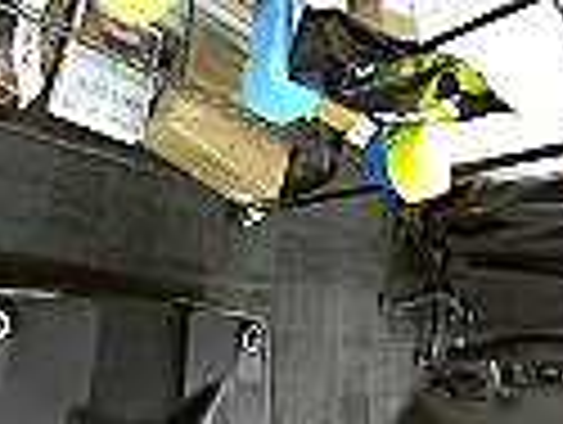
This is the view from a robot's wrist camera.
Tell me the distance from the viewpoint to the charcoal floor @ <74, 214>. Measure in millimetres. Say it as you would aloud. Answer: eight hundred eighty-six millimetres
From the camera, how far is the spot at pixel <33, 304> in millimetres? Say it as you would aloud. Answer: six hundred sixty-two millimetres
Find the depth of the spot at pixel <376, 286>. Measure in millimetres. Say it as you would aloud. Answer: one thousand six hundred twenty-eight millimetres
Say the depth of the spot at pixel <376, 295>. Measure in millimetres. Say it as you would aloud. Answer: one thousand six hundred twenty-one millimetres
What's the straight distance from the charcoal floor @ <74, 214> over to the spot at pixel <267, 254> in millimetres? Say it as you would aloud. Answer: five hundred seventy-one millimetres
